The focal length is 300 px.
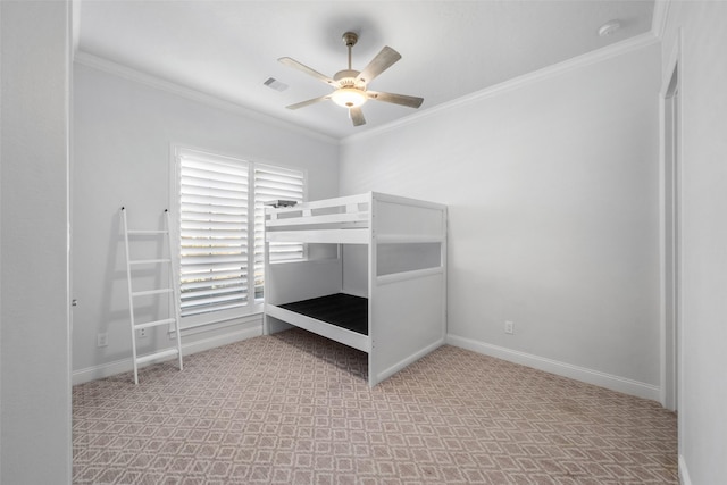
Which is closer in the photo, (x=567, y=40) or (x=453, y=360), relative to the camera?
(x=567, y=40)

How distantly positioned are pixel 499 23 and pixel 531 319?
8.01ft

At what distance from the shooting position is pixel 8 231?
0.67m

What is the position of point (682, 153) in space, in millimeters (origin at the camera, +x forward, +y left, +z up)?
(1480, -1578, 439)

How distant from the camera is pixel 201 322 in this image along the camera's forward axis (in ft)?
10.4

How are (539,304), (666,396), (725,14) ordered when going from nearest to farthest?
(725,14)
(666,396)
(539,304)

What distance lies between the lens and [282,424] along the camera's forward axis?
1976mm

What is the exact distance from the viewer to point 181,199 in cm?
304

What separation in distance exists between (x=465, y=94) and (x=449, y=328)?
2532 mm

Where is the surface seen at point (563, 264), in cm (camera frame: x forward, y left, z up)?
(260, -175, -19)

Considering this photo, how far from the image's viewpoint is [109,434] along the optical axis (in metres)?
1.85

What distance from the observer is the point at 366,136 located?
13.8 ft

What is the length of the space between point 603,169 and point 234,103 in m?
3.64

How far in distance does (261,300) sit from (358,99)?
2.63m

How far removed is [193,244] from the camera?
3.10 meters

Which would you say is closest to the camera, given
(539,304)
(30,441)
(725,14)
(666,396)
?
(30,441)

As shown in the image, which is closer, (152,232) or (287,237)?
(152,232)

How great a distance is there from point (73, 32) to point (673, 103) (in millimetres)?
4175

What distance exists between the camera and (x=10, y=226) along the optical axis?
67 cm

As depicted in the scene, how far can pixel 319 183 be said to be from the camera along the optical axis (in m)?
4.38

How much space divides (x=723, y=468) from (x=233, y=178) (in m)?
3.91

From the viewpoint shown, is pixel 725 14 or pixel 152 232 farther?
pixel 152 232

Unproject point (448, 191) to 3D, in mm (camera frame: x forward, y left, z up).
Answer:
(3354, -950, 574)
